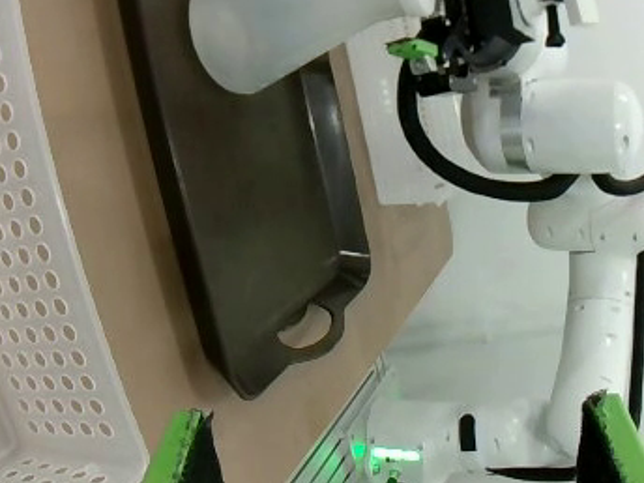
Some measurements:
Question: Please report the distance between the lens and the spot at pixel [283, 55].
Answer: 47.8 cm.

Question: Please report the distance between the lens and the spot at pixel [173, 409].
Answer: 42.5 cm.

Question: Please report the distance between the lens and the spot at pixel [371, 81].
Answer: 77.8 cm.

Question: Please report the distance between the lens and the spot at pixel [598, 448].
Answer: 12.4 cm.

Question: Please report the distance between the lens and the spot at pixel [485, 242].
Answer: 178.1 cm.

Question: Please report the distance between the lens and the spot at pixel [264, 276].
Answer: 54.5 cm.

